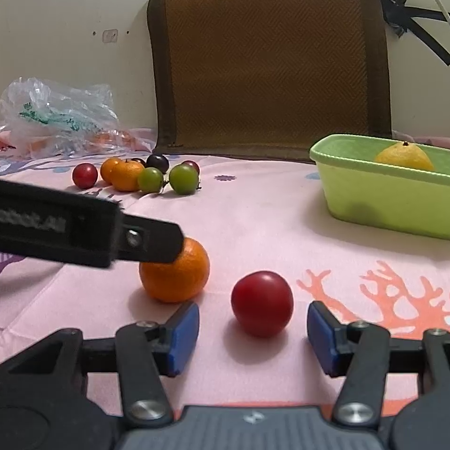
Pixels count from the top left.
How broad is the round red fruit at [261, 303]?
28 mm
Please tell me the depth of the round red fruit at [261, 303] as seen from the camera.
149 mm
